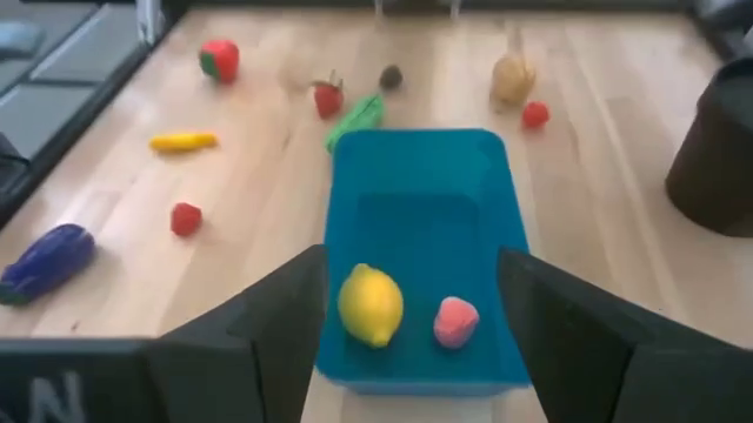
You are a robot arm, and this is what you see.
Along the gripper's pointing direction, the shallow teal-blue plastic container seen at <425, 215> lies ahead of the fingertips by 0.214 meters.
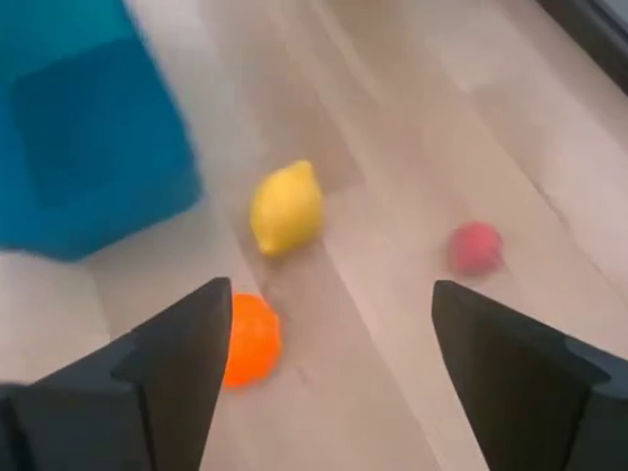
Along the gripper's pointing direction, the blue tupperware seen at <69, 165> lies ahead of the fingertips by 0.200 meters.
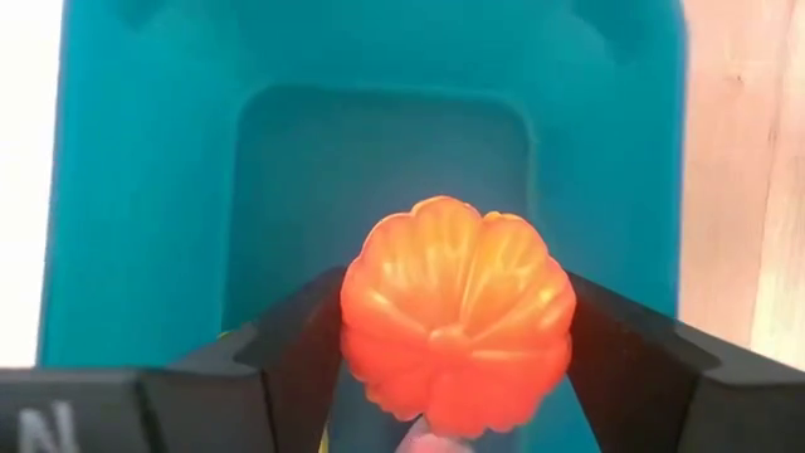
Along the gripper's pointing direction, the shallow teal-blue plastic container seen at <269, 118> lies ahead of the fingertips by 0.055 meters.
